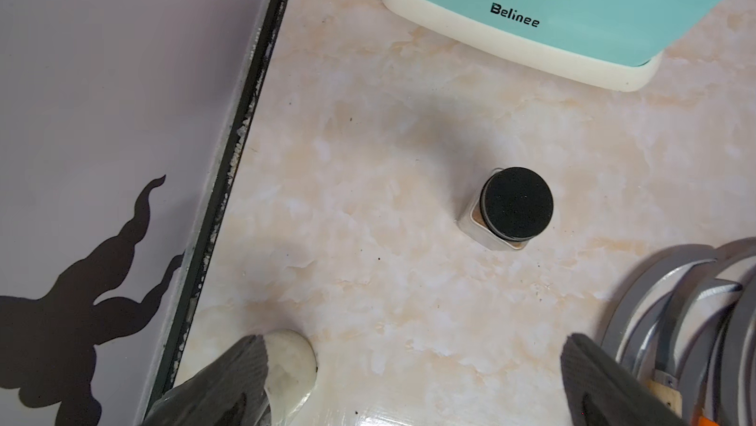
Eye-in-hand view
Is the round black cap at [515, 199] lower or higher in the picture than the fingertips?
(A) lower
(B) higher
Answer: B
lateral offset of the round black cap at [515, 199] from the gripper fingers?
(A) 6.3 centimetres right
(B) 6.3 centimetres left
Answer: A
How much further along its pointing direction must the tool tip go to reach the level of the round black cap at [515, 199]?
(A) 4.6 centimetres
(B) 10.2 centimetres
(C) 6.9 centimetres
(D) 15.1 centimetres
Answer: B
